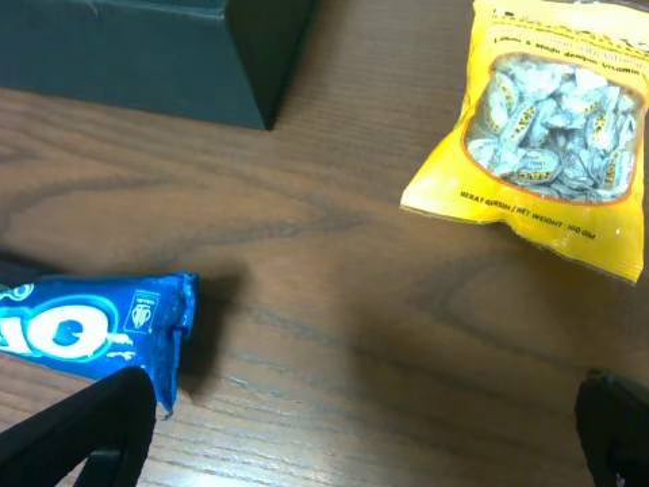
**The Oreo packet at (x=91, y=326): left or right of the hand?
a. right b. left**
b.

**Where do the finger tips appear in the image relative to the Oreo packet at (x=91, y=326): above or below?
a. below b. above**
a.

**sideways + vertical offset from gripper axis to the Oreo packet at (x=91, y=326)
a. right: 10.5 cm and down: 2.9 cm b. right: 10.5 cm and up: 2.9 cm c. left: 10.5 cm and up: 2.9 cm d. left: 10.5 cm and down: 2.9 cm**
d.

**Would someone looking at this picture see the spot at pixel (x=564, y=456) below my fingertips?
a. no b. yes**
b.

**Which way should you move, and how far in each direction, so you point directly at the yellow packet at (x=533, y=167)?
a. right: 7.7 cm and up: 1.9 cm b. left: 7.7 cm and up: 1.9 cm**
a.

